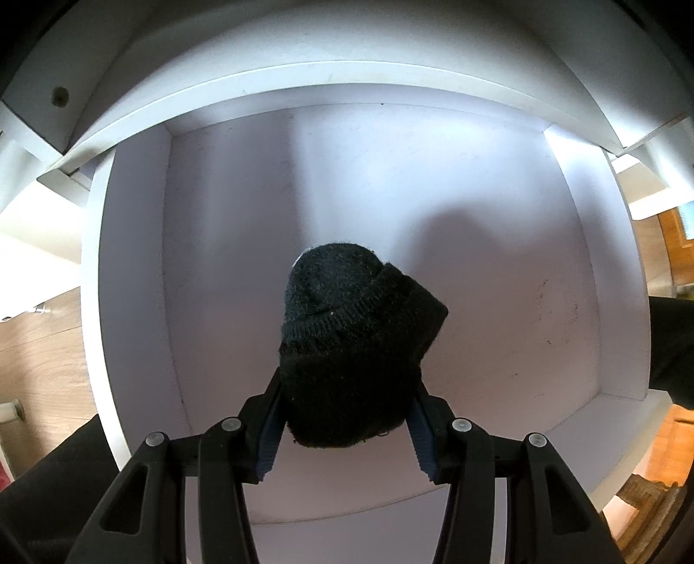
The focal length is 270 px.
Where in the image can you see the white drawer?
(130,260)

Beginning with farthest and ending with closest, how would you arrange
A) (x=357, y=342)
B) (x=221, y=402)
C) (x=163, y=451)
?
(x=221, y=402) → (x=357, y=342) → (x=163, y=451)

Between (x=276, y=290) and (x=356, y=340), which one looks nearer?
(x=356, y=340)

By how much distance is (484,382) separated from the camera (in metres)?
0.180

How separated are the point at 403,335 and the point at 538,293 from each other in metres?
0.184

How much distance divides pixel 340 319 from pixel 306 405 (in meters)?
0.033

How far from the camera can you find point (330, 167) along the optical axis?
0.178 metres

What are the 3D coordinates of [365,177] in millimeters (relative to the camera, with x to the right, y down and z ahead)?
(14, -92, 180)

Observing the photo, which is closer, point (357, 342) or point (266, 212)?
point (357, 342)

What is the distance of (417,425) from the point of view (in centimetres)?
8.4

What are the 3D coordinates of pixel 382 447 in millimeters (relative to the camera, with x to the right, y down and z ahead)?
(26, 102, 167)

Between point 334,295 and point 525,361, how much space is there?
0.619 ft

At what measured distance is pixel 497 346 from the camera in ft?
0.601

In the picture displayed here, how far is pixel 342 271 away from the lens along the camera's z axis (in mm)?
97

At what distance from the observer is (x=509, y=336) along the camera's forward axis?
18.5 centimetres

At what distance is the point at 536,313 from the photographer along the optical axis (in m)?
0.190

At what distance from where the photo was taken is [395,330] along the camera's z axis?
3.48 inches

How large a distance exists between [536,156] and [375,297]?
11.08 inches

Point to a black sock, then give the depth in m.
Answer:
(354, 347), 0.087 m
